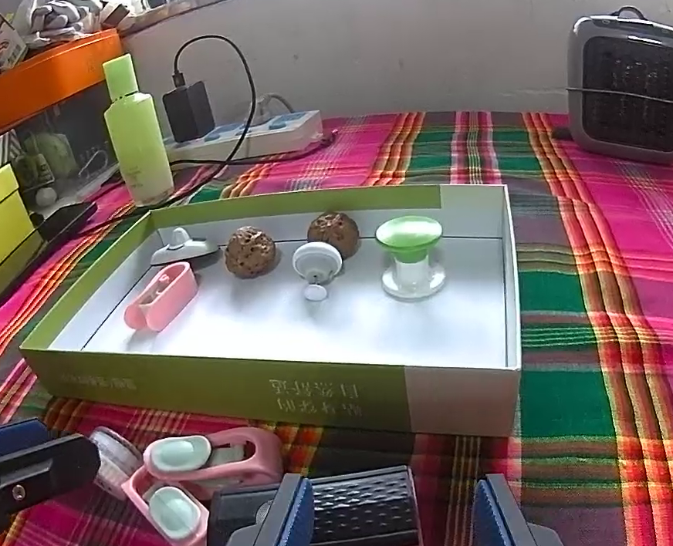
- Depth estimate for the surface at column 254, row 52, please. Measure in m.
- 0.64 metres
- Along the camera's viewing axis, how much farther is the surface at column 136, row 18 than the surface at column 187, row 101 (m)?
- 0.12 metres
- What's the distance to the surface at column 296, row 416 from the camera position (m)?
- 0.18 metres
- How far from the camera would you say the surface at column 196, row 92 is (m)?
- 0.52 metres
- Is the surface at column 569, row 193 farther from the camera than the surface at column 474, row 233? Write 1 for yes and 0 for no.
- 1
